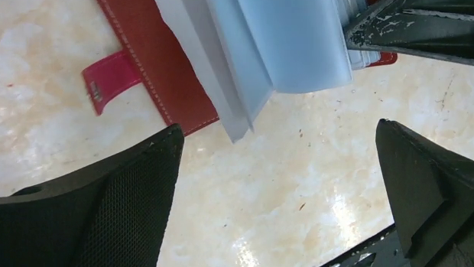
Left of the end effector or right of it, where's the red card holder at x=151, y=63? Looks like left.
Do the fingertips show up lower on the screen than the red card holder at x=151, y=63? Yes.
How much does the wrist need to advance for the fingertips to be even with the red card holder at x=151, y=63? 0.053 metres or so.
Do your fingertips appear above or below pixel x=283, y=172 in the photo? In the photo, the fingertips are above pixel x=283, y=172.
